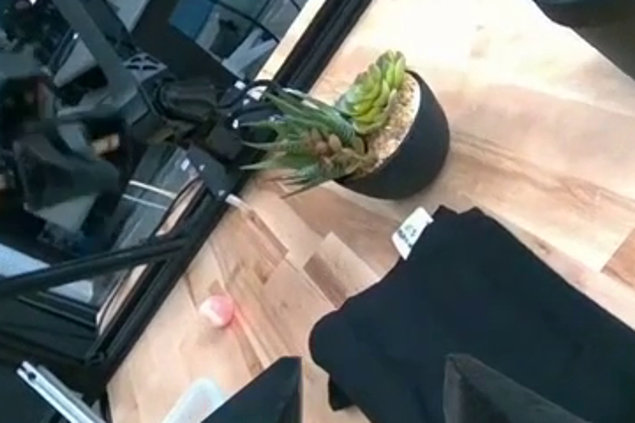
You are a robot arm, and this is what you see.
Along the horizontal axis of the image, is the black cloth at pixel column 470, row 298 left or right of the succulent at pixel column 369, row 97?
right
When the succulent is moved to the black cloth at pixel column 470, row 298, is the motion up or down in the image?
down
